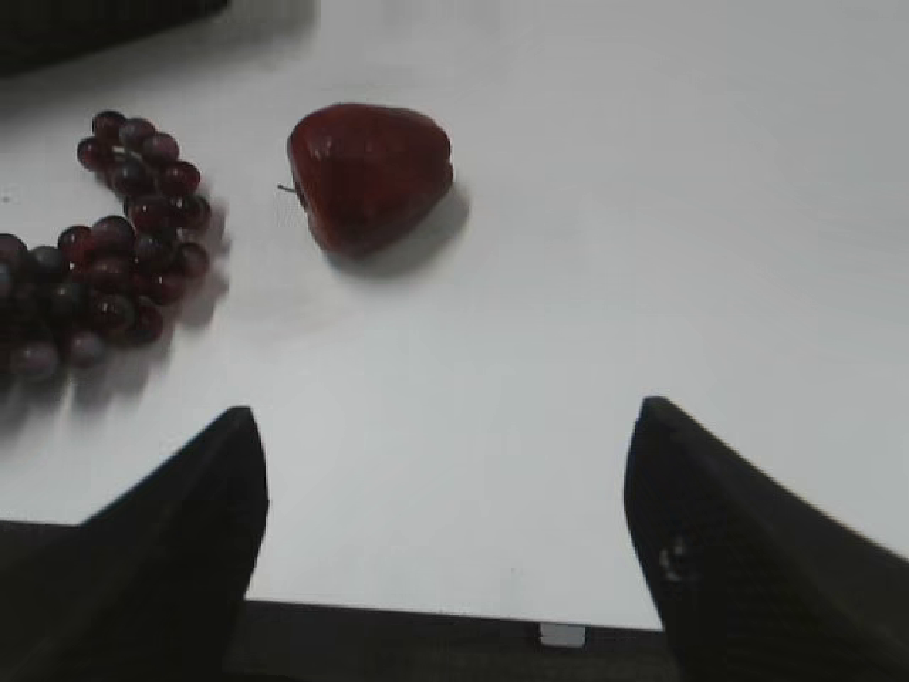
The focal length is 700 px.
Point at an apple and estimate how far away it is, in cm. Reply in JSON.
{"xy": [368, 175], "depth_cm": 31.3}
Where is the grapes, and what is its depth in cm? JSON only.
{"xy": [105, 242], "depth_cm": 31.4}
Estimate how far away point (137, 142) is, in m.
0.345
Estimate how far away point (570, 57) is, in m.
0.419
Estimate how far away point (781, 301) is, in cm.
35.0
